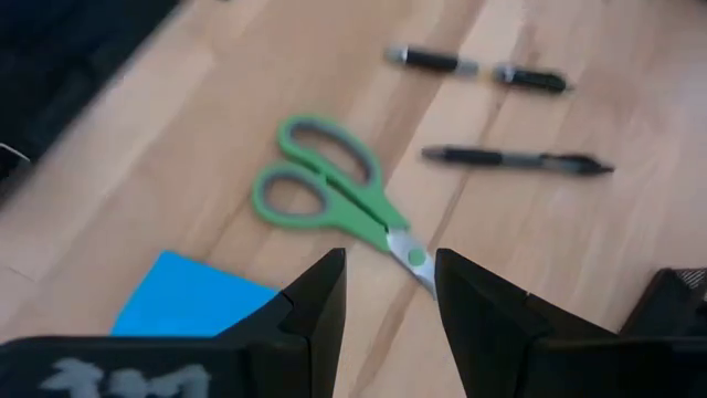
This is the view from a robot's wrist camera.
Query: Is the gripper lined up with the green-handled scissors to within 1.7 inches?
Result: yes
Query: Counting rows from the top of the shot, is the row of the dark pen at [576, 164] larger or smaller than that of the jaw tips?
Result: smaller
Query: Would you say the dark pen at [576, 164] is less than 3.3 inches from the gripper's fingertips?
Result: no
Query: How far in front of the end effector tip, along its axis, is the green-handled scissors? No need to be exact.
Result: about 4 inches
